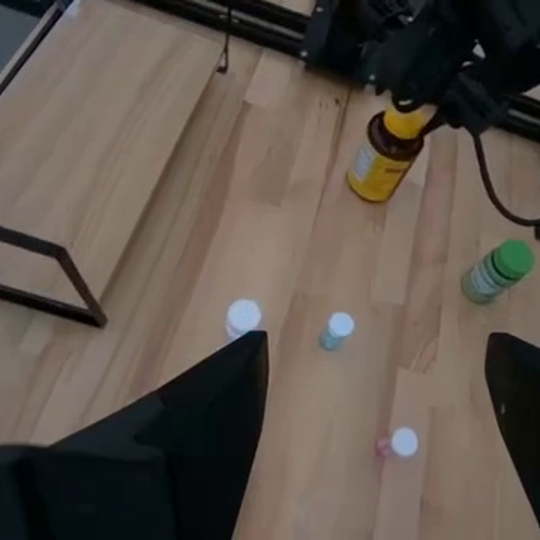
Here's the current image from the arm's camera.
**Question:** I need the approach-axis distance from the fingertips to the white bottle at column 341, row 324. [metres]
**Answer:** about 0.364 metres

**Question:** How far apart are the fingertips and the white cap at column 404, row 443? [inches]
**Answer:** about 15.6 inches

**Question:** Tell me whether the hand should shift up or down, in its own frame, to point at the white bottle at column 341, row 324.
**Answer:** down

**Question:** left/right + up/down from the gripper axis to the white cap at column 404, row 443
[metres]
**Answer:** right 0.050 metres, then down 0.261 metres

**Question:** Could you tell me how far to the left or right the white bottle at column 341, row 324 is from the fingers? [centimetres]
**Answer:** left 1.2 centimetres

